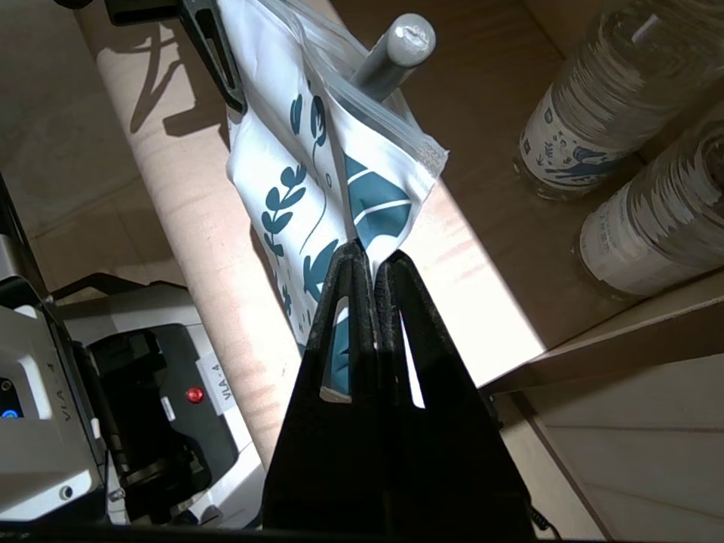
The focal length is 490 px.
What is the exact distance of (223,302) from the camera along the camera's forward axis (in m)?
0.36

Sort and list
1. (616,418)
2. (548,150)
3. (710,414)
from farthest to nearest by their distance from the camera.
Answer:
(616,418)
(710,414)
(548,150)

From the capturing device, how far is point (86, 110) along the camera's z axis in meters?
1.35

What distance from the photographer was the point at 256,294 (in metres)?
0.36

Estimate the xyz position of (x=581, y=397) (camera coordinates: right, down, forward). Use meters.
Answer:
(0.381, 0.219, 0.876)

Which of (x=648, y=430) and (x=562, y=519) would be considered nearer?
(x=648, y=430)

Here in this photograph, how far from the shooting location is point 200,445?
83.9 centimetres

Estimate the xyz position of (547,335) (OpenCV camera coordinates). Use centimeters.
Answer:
(13.3, 4.6, 36.1)

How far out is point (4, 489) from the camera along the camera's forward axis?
1.149 feet

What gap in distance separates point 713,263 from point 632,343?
91 mm

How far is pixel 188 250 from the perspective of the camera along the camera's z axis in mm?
370

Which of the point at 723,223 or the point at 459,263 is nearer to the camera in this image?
the point at 723,223

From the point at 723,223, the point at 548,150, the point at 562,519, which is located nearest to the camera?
the point at 723,223

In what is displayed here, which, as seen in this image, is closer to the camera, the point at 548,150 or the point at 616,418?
the point at 548,150

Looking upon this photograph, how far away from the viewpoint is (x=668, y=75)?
0.844 feet

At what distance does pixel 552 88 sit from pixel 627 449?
71.3cm

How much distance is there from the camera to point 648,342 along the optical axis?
0.731 ft

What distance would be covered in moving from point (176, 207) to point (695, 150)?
13.32 inches

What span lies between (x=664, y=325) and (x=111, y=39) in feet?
1.55

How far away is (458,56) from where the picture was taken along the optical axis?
0.43 metres

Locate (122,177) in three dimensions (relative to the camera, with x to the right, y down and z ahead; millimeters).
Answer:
(-650, -256, 1276)

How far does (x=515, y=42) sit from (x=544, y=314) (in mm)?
241

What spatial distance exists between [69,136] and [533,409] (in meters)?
1.41
